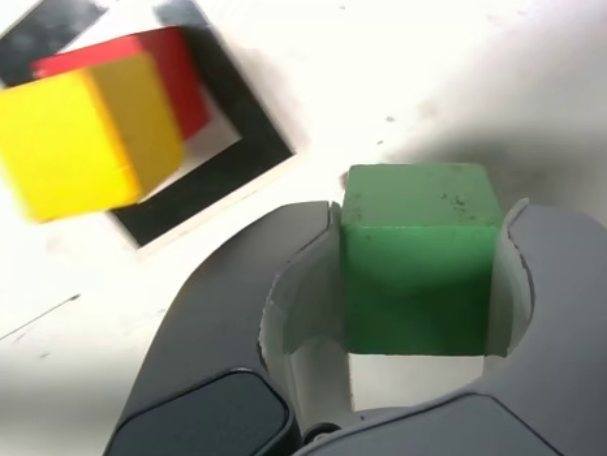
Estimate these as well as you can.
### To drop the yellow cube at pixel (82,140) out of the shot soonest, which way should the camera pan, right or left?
right

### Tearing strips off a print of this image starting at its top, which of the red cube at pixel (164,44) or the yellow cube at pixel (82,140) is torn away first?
the red cube

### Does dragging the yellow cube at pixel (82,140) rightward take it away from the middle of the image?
no

